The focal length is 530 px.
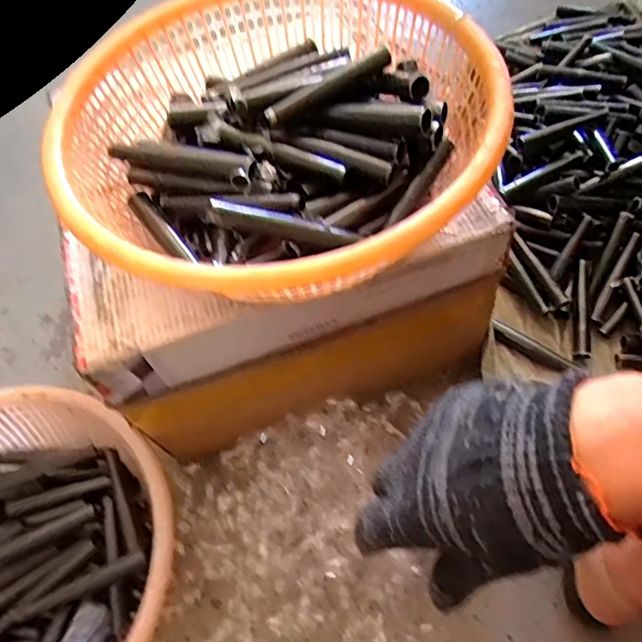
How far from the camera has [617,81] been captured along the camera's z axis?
2.981 feet

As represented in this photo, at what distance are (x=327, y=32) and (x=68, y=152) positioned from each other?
1.027ft

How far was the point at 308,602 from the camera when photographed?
2.005 feet

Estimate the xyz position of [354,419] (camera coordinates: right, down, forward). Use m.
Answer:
(0.042, 0.122, 0.667)

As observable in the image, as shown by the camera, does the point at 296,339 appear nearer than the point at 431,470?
No

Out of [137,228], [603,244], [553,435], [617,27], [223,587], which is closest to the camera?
[553,435]

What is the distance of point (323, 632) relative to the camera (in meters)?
0.614

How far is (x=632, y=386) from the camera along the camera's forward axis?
0.215 meters

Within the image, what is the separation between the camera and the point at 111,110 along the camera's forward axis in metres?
0.550

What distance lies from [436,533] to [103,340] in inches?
14.96

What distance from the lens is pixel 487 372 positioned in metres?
0.701

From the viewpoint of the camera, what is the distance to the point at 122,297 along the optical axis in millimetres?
535

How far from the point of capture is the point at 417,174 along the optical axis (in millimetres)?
517

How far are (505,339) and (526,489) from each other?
58.3 centimetres

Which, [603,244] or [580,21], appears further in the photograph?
[580,21]

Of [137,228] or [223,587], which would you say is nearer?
[137,228]

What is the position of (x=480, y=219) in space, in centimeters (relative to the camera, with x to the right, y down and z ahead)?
(16.1, -10.3, 53.5)

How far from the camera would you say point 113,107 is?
55.0 cm

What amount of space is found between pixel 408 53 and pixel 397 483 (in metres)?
0.466

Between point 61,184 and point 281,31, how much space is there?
0.316 m

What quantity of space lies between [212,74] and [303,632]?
0.643 meters

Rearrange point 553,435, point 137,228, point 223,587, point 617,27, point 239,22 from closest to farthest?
point 553,435
point 137,228
point 239,22
point 223,587
point 617,27

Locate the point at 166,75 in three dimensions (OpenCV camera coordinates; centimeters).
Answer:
(-17.1, -27.3, 58.8)
